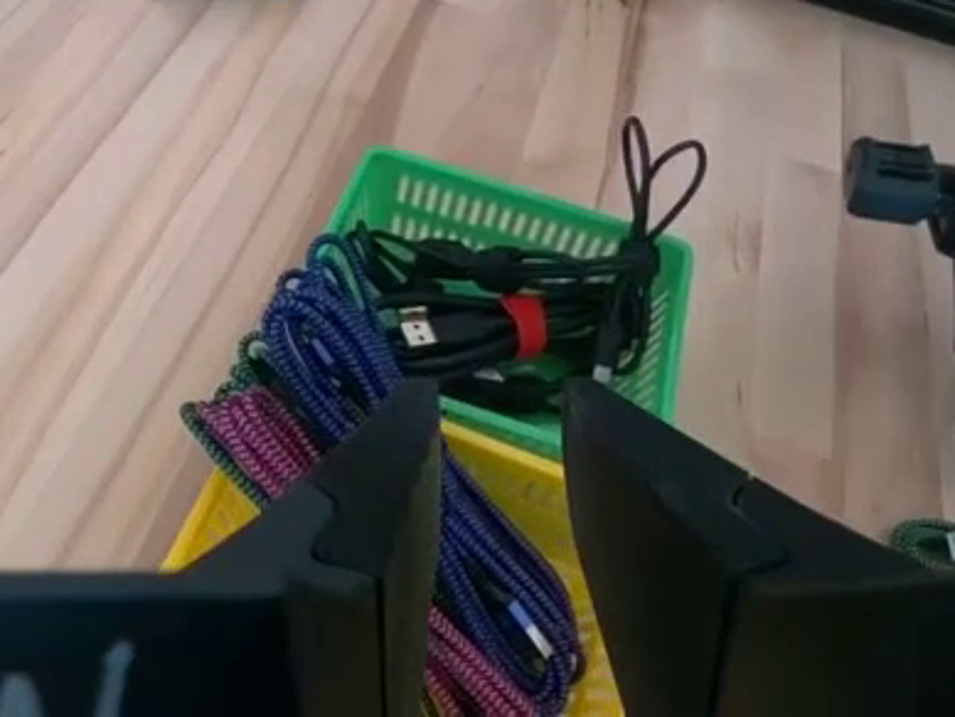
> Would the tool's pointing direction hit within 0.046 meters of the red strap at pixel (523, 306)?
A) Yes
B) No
B
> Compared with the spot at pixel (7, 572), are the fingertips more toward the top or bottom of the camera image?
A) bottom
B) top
B
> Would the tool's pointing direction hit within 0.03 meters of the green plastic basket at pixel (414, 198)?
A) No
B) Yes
A
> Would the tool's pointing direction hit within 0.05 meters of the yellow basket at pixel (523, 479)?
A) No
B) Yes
A
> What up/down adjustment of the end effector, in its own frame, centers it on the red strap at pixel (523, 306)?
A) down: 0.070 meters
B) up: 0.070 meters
A
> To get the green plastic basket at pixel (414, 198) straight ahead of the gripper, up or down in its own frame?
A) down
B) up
A
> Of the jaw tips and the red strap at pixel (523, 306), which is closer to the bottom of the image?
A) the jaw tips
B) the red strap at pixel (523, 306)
A
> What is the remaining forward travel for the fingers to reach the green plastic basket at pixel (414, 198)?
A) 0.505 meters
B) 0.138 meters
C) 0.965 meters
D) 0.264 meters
D
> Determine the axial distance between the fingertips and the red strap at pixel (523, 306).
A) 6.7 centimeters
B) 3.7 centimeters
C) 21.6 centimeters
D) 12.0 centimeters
C
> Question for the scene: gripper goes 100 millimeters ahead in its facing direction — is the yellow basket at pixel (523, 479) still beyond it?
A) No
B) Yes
B
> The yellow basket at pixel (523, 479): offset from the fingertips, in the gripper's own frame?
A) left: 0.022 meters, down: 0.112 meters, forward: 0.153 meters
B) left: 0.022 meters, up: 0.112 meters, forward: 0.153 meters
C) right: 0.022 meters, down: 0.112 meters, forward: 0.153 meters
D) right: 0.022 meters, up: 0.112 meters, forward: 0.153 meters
C
